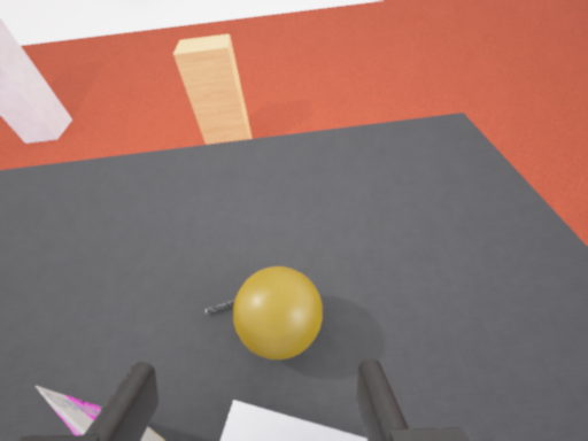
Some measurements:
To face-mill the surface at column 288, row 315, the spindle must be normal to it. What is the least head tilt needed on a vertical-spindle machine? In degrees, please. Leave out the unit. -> 35
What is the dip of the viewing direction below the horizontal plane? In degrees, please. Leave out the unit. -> 49
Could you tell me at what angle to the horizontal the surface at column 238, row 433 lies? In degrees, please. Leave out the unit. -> 0
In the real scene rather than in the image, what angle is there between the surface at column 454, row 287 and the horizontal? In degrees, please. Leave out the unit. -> 0
